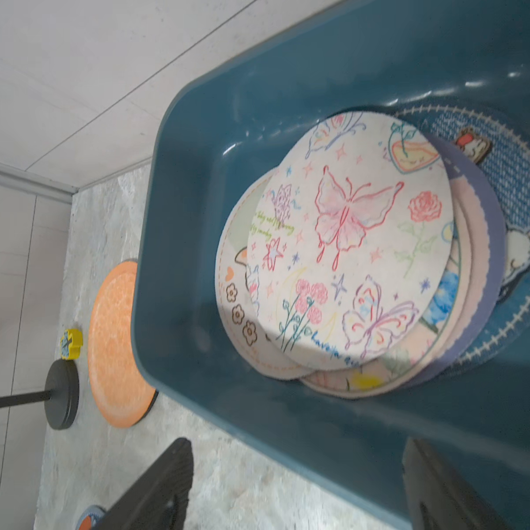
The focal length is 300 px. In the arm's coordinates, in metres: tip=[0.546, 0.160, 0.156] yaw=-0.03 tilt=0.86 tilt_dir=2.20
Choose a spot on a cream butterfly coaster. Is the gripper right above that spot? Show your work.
Cream butterfly coaster: at (350, 238)
Where the gripper would land: (413, 388)
Error right in the picture ≈ -0.035 m
Error up in the picture ≈ 0.099 m
Picture right, in the arm's axes = (cos(yaw), sin(yaw)) = (cos(-0.03), sin(-0.03)) = (1.000, -0.030)
Picture up, in the arm's axes = (-sin(yaw), cos(yaw)) = (0.030, 1.000)
Move = error right × picture right + error up × picture up = -0.035 × (1.000, -0.030) + 0.099 × (0.030, 1.000) = (-0.032, 0.100) m
Target = tip + move = (0.546, 0.160) + (-0.032, 0.100) = (0.514, 0.260) m
Length of the move = √((-0.032)² + 0.100²) = 0.105 m
Lined up (within 0.02 m)? 0.105 ≥ 0.02, so no
